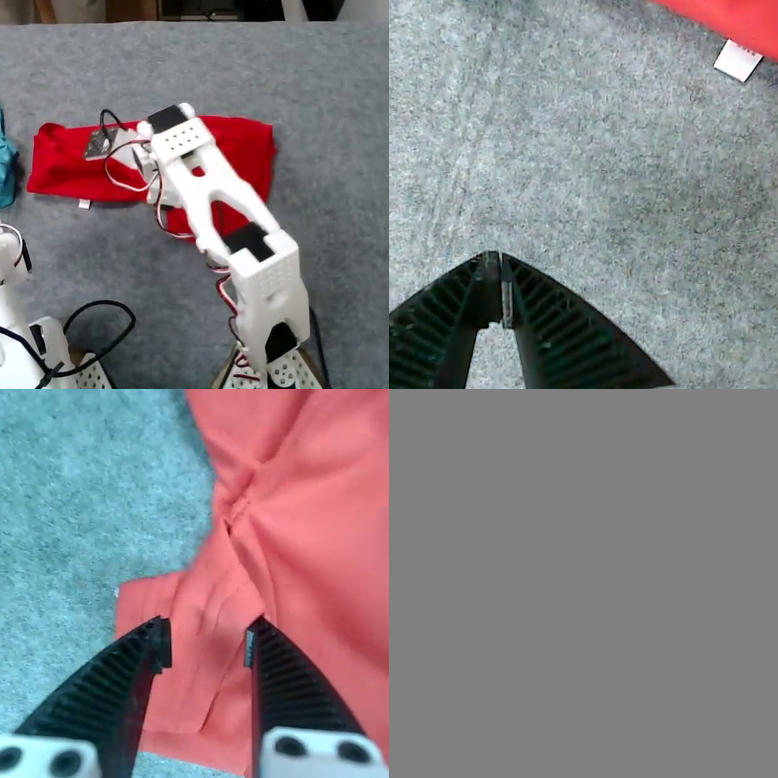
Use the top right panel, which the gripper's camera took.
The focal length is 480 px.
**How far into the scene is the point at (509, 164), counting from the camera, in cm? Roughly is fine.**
About 20 centimeters

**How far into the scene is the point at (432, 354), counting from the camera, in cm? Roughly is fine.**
About 9 centimeters

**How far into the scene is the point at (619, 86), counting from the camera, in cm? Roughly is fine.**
About 20 centimeters

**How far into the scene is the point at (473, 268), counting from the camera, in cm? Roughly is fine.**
About 13 centimeters

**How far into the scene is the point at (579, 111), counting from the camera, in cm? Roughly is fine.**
About 20 centimeters

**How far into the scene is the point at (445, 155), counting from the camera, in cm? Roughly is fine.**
About 20 centimeters

